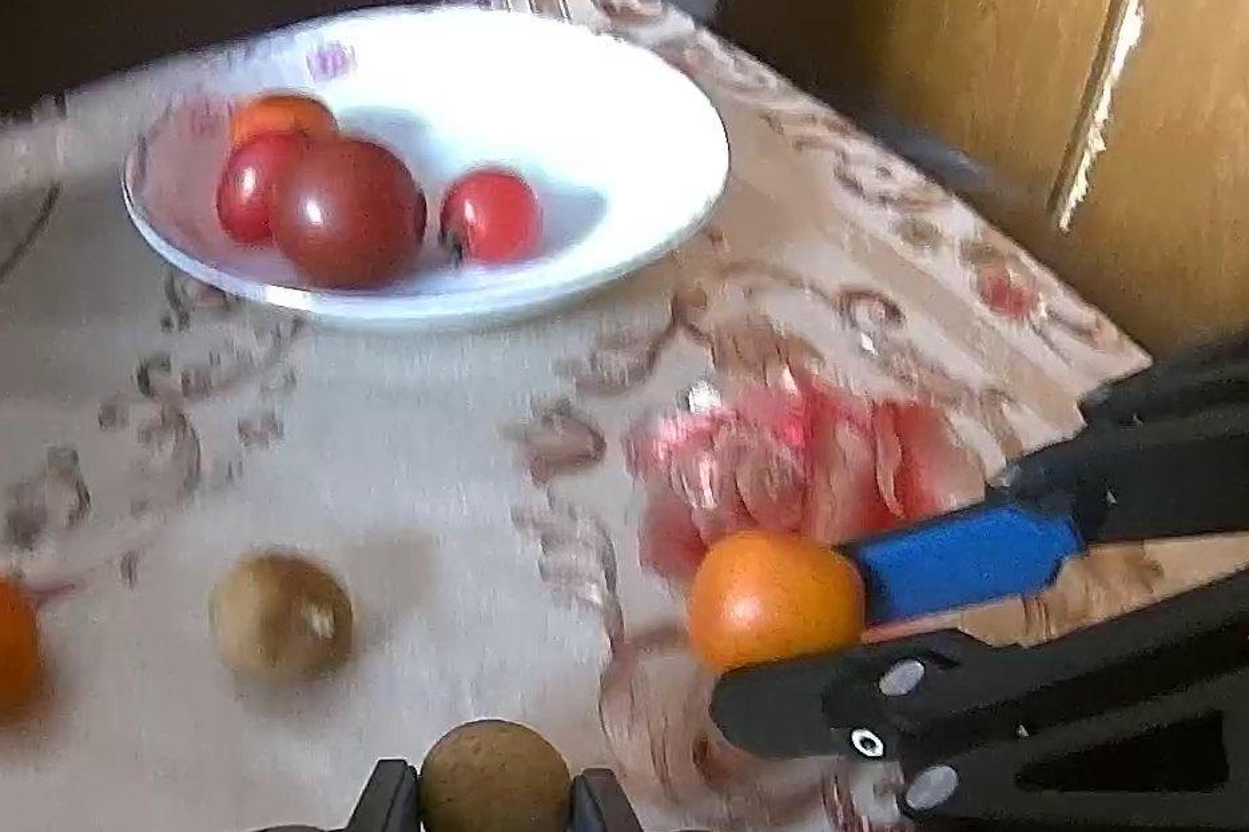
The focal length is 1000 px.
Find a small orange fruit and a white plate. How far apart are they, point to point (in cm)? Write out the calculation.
Small orange fruit: pixel (766, 597), depth ≈ 17.1 cm
White plate: pixel (617, 144), depth ≈ 31.1 cm
Difference in the image plane ≈ 14.5 cm
Depth difference = 31.1 − 17.1 = 14.0 cm
Distance = √(difference in the image plane² + depth difference²) = √(14.5² + 14.0²) = 20.2 cm
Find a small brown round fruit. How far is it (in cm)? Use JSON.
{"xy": [490, 777], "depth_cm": 14.4}
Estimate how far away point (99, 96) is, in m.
0.329
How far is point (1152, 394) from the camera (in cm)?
14.7
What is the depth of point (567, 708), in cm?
20.1
